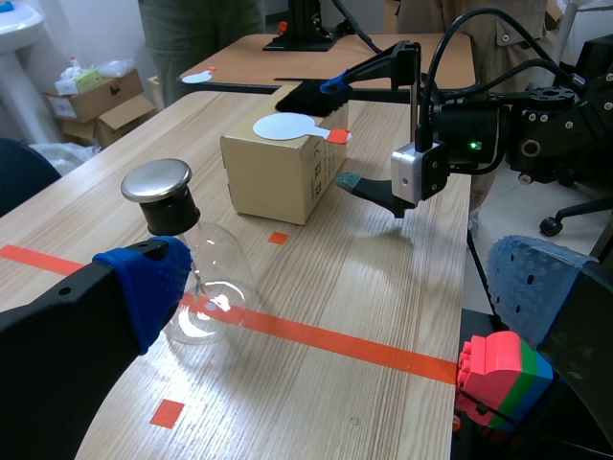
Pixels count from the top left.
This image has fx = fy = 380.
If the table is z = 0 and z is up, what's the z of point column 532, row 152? Its height is 12.3 centimeters.
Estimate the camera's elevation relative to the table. It's 28.9 centimeters up.
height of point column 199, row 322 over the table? It's 3.4 centimeters up.
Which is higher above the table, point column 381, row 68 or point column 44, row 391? It's point column 44, row 391.
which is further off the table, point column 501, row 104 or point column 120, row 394 Point column 501, row 104 is higher.
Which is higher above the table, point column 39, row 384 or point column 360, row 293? It's point column 39, row 384.
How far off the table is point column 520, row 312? Its height is 20.9 centimeters.
